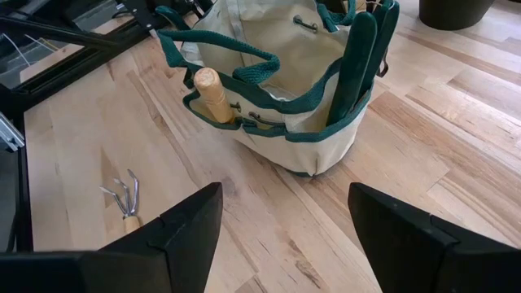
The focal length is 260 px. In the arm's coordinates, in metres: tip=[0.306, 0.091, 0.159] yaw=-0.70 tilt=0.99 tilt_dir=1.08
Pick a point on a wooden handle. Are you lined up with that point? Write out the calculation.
Wooden handle: at (213, 93)
Spot straight below the gripper: (333, 266)
Error right in the image ≈ -0.061 m
Error up in the image ≈ 0.099 m
Image right, in the arm's axes = (cos(yaw), sin(yaw)) = (cos(-0.70), sin(-0.70)) = (0.765, -0.644)
Image up, in the arm's axes = (-sin(yaw), cos(yaw)) = (0.644, 0.765)
Move = error right * image right + error up * image up = -0.061 * (0.765, -0.644) + 0.099 * (0.644, 0.765) = (0.017, 0.115) m
Target = tip + move = (0.306, 0.091) + (0.017, 0.115) = (0.323, 0.206) m
Distance to move = sqrt(0.017^2 + 0.115^2) = 0.116 m
Lined up (within 0.02 m)? 0.116 >= 0.02, so no
